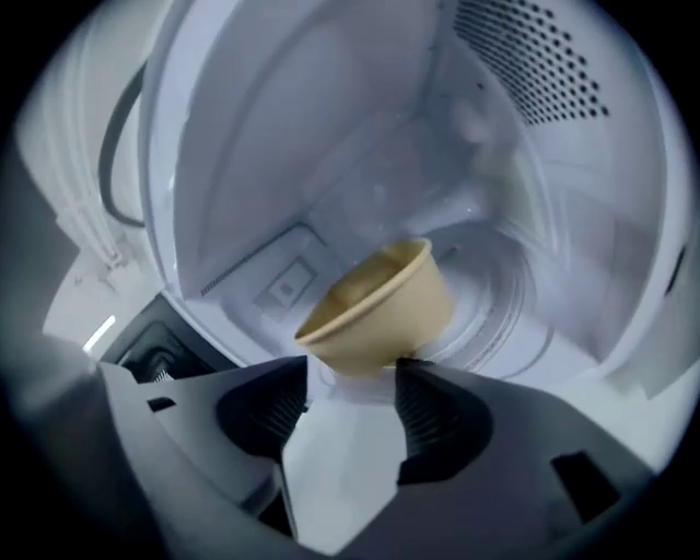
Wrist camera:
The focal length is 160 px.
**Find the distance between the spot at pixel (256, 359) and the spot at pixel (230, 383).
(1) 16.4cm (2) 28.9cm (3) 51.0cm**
(1) 16.4cm

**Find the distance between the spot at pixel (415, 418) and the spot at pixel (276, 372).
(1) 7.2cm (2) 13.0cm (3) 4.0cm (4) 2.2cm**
(1) 7.2cm

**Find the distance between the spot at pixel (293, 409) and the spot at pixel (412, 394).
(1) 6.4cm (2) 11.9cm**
(1) 6.4cm

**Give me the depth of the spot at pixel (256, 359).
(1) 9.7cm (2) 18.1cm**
(2) 18.1cm

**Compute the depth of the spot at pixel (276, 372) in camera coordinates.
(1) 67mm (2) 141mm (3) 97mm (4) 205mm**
(1) 67mm

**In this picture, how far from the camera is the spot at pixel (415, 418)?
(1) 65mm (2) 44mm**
(1) 65mm

